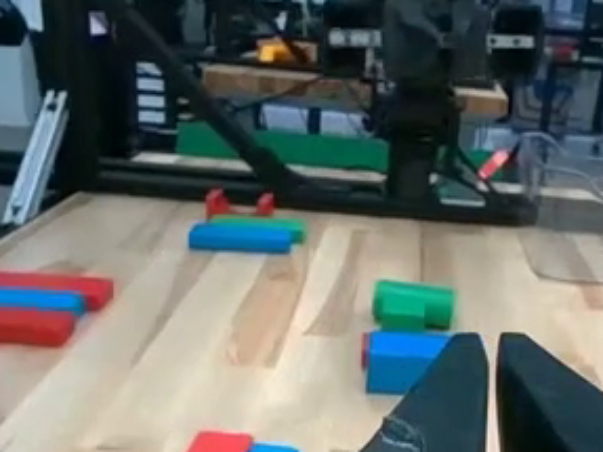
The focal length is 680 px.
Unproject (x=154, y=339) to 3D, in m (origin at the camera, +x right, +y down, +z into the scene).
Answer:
(-0.096, 0.077, 0.488)

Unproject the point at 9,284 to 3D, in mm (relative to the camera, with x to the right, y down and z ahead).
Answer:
(-200, 42, 527)

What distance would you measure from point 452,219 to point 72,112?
0.41m

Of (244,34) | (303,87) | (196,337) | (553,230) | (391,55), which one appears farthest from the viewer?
(244,34)

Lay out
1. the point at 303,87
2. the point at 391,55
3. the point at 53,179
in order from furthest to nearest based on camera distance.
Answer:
the point at 303,87 → the point at 53,179 → the point at 391,55

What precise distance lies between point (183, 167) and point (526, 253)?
1.324 feet

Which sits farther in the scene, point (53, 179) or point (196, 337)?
point (53, 179)

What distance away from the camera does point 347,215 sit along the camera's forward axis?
0.76m

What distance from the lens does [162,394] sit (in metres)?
0.42

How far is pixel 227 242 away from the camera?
2.107ft

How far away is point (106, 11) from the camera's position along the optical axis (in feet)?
2.41

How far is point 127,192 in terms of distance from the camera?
2.604 feet

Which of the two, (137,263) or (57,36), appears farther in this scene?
(57,36)

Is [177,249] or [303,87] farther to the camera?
[303,87]

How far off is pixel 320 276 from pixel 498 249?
19.6 centimetres

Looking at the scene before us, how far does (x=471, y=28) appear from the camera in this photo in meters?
0.53

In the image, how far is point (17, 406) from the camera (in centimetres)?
41.5

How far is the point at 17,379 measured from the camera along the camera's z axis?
0.44m

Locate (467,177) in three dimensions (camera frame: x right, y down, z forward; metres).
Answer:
(0.189, -0.055, 0.756)

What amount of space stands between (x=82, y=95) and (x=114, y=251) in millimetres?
208

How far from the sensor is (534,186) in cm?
76.1

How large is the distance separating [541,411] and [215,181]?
2.383 ft

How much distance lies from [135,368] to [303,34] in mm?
1554
